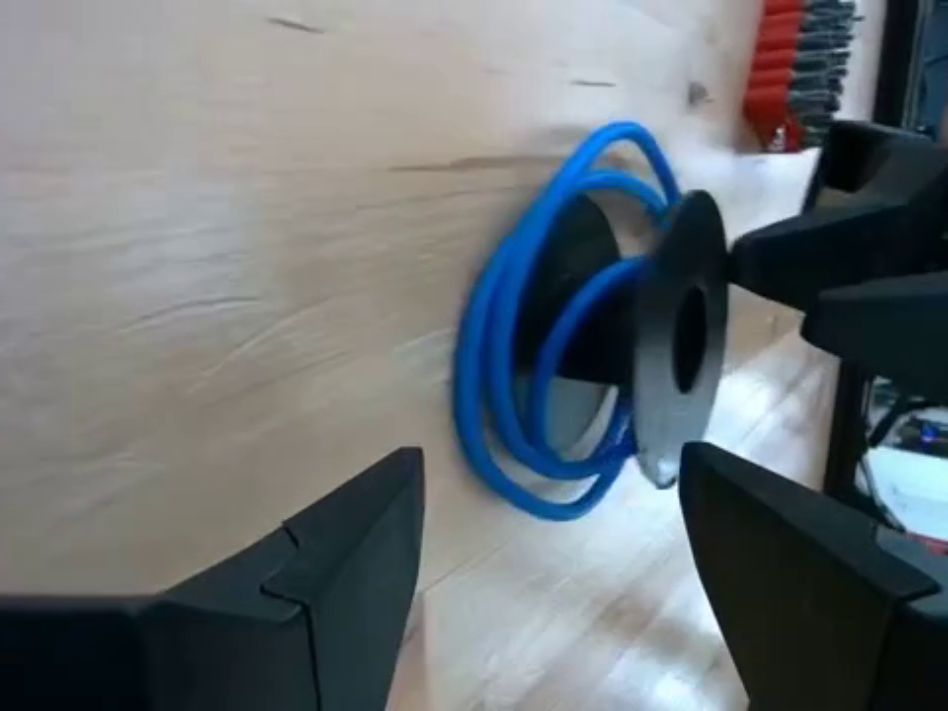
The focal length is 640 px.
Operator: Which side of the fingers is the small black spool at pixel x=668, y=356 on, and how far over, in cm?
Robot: 3.2 cm right
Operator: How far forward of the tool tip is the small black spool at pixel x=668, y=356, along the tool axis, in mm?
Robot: Around 45 mm
